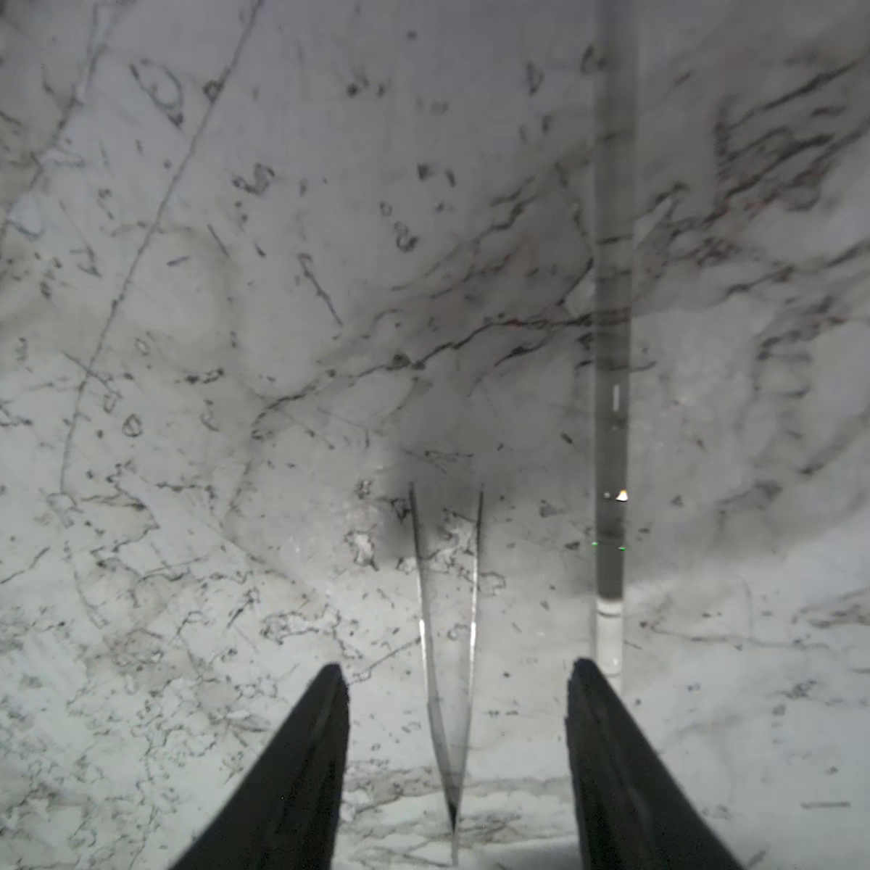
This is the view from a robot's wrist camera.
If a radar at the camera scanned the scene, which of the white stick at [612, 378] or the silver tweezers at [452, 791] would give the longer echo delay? the silver tweezers
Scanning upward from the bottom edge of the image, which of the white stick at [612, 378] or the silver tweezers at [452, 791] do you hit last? the white stick
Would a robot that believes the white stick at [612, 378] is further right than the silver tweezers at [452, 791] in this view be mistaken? no
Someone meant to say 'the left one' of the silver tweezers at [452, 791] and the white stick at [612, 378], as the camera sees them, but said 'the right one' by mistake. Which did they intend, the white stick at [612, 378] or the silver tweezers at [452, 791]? the silver tweezers
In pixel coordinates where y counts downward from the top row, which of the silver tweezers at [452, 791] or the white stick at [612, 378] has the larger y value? the silver tweezers
